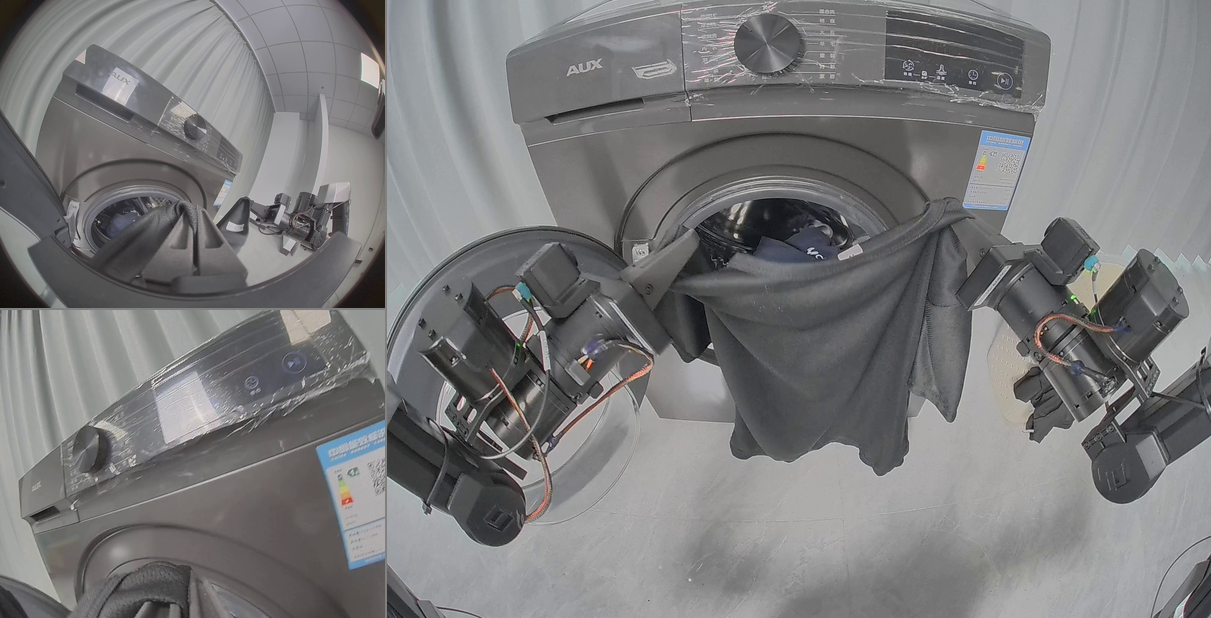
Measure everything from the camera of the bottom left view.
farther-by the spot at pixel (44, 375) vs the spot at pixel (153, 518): 90.1 cm
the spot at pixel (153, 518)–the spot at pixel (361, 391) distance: 22.5 cm
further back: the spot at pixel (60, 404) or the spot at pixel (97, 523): the spot at pixel (60, 404)
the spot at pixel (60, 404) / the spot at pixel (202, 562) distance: 116.5 cm
